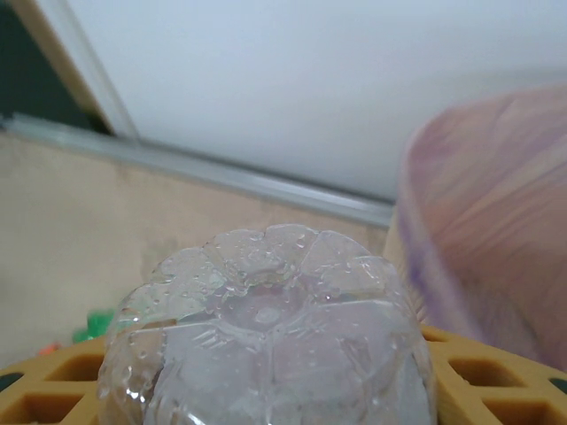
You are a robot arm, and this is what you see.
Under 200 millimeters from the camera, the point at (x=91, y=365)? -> Yes.
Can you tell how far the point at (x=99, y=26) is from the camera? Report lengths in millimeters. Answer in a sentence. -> The camera sees the point at (x=99, y=26) at a depth of 537 millimeters.
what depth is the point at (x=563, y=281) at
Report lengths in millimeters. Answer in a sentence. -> In this image, the depth of the point at (x=563, y=281) is roughly 321 millimeters.
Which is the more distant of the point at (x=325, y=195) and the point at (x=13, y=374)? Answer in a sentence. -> As for the point at (x=325, y=195) and the point at (x=13, y=374), the farther away is the point at (x=325, y=195).
